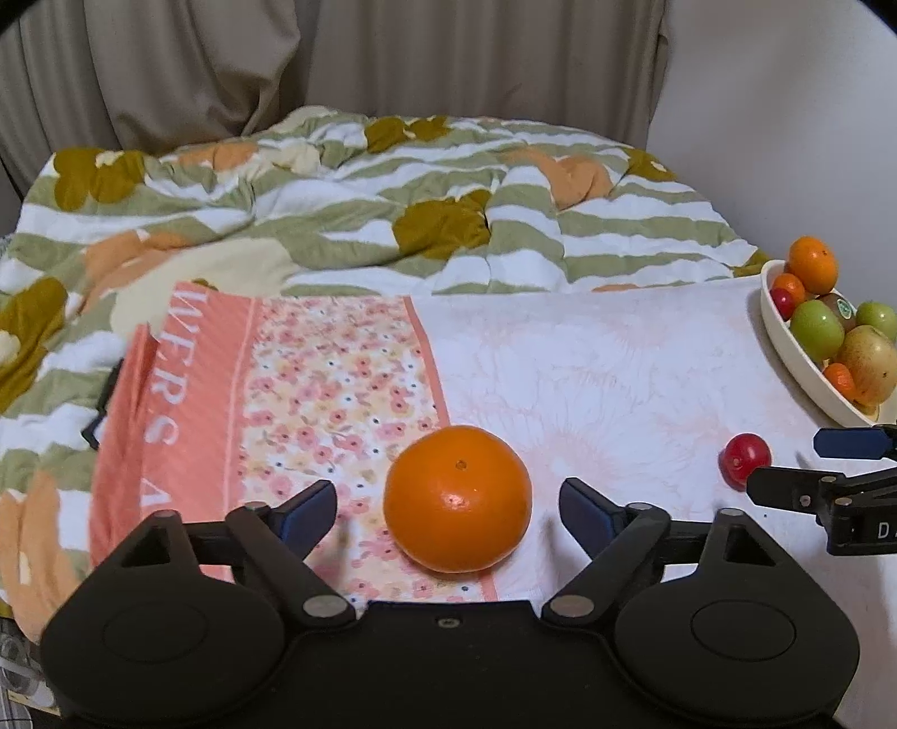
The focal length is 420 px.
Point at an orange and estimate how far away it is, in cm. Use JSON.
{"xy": [459, 492], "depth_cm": 14.3}
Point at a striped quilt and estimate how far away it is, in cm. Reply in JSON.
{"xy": [337, 203], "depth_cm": 63.1}
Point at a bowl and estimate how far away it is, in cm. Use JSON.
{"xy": [808, 375], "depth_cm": 22.1}
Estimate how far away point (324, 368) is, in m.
0.229
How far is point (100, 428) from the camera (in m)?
0.390
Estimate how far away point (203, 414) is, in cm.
20.3
